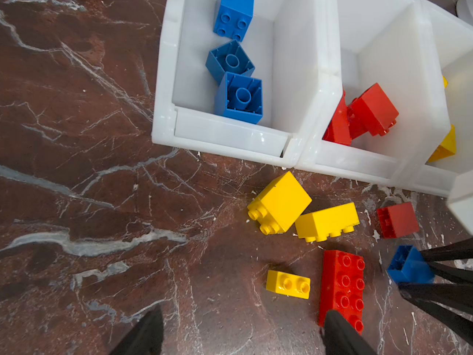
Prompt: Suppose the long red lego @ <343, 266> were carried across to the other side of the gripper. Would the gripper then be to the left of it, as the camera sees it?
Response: no

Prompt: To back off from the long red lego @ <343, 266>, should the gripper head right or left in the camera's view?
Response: left

